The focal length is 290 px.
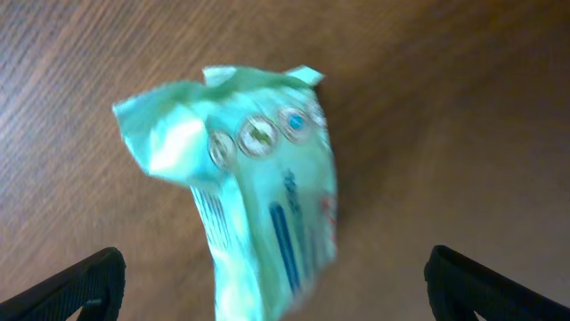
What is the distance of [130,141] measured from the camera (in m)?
0.075

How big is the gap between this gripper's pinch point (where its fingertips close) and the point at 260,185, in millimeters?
27

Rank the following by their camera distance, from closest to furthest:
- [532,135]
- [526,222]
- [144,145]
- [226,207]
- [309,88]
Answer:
[144,145] → [226,207] → [309,88] → [532,135] → [526,222]

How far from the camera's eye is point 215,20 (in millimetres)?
115

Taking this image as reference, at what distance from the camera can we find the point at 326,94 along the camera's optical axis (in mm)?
137

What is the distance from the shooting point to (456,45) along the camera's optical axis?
137 millimetres

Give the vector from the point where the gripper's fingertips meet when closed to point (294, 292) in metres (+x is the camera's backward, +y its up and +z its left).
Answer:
(-0.029, -0.023, -0.005)

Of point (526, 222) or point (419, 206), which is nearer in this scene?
point (419, 206)

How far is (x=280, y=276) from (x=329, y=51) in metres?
0.099

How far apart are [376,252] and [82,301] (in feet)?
0.559

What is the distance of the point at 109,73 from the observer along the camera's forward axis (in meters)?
0.117

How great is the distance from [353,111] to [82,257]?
6.38 inches

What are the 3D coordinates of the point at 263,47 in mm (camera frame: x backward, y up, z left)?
(-123, 48, 10)

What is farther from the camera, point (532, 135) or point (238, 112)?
point (532, 135)

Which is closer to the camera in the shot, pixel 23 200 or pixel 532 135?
pixel 23 200

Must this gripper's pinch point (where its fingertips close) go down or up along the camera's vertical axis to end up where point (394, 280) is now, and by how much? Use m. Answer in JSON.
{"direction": "down", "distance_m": 0.052}

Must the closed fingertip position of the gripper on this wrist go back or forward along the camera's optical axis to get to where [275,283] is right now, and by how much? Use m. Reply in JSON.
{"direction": "forward", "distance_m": 0.022}

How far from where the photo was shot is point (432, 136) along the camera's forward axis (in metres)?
0.158

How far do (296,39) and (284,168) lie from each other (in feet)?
0.195

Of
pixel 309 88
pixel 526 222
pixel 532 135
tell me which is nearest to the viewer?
pixel 309 88

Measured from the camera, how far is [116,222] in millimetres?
148

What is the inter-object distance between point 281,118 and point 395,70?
7.2cm

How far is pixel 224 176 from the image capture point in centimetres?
9.3

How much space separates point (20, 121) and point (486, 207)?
259 mm

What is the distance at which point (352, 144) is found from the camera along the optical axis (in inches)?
5.97

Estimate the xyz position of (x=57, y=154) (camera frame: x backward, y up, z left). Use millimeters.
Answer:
(-128, 3, 102)

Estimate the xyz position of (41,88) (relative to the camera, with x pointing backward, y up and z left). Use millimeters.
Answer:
(-116, 29, 99)
